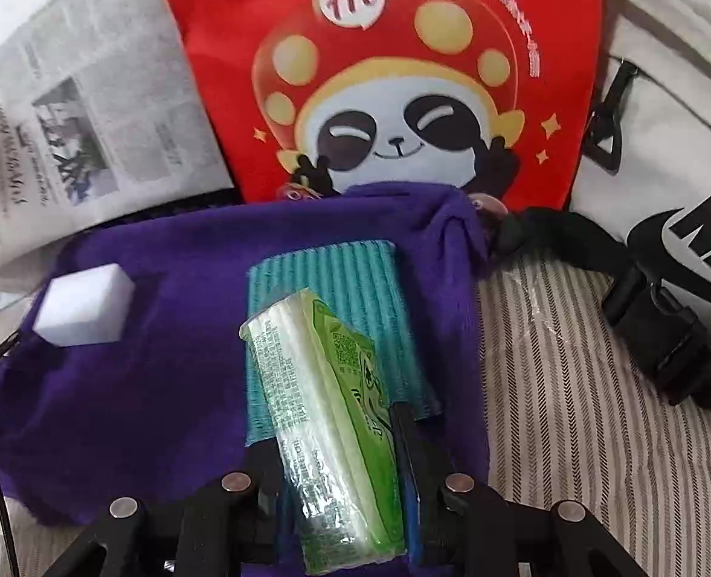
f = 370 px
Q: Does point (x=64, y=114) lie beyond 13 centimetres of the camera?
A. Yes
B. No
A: A.
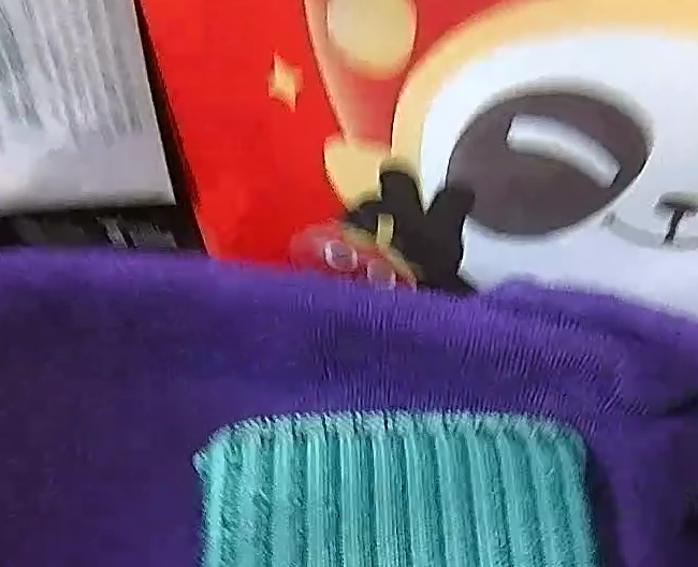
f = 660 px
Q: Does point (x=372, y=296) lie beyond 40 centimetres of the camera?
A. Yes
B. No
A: B.
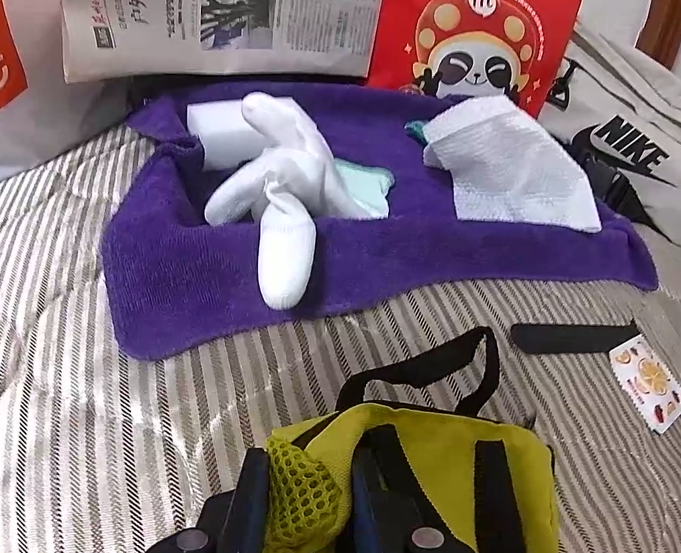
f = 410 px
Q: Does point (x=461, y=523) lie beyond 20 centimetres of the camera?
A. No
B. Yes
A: A.
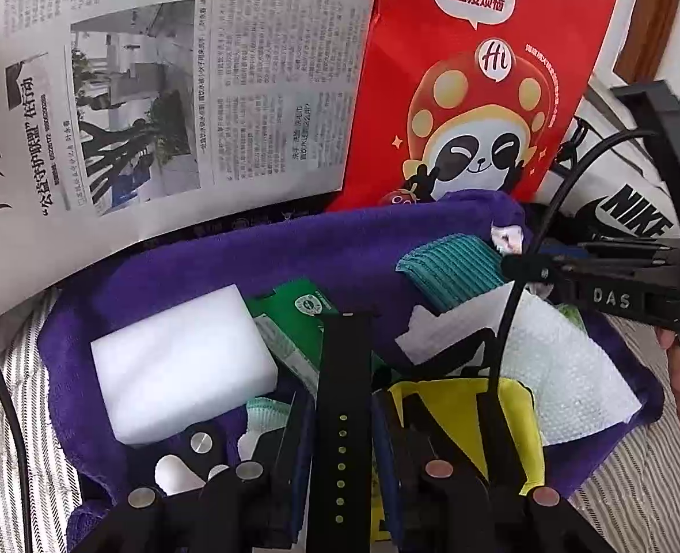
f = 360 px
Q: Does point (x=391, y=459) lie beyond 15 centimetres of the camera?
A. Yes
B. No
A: B.
